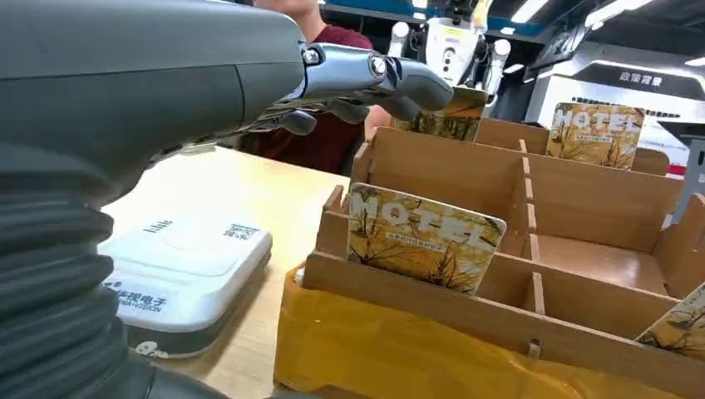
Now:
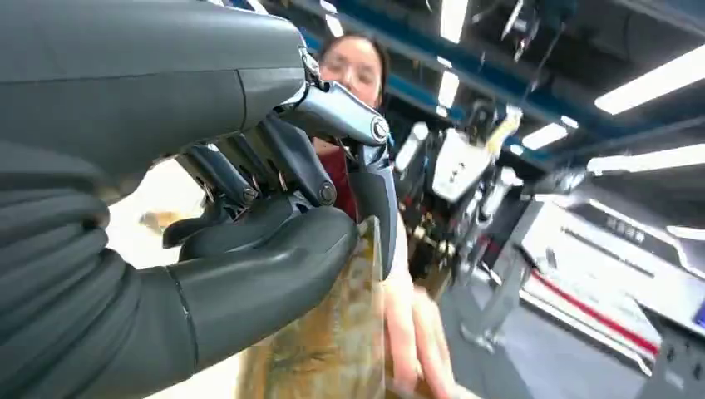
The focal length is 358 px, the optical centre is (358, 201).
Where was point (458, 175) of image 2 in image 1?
[451, 62]
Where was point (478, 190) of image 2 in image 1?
[475, 70]
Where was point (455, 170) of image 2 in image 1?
[446, 58]
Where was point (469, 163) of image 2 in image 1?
[458, 46]
